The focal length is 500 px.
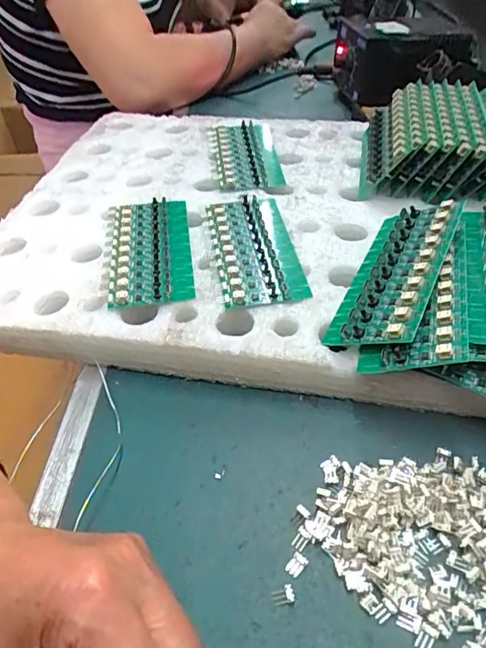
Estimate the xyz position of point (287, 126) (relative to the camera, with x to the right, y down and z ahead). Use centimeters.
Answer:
(5.1, -22.3, 56.7)

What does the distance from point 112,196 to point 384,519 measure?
1.199ft

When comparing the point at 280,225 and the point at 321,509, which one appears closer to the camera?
the point at 321,509

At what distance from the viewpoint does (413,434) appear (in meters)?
0.31

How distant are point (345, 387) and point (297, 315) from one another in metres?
0.06

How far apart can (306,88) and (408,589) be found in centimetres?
72.0

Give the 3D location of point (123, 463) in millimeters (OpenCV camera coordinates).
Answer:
(-75, 87, 312)

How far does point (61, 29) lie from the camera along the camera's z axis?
69.4 centimetres

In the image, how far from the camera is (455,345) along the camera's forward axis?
0.28 meters

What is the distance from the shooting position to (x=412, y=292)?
309 millimetres

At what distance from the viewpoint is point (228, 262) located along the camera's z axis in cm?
37.9

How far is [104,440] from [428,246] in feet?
0.82

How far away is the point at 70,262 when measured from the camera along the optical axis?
0.41 metres

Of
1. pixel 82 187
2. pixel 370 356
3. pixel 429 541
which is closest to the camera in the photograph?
pixel 429 541

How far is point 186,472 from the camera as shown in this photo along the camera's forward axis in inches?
11.80

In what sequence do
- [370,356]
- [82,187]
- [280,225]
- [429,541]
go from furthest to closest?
[82,187]
[280,225]
[370,356]
[429,541]

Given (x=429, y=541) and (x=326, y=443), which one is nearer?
(x=429, y=541)

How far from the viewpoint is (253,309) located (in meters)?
0.35

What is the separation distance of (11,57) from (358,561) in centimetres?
92.1

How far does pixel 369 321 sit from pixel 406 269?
50 mm

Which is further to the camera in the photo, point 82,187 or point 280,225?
point 82,187

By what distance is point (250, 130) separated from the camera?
1.808 feet

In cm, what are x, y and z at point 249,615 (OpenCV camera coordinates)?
(0.3, 14.2, 24.1)
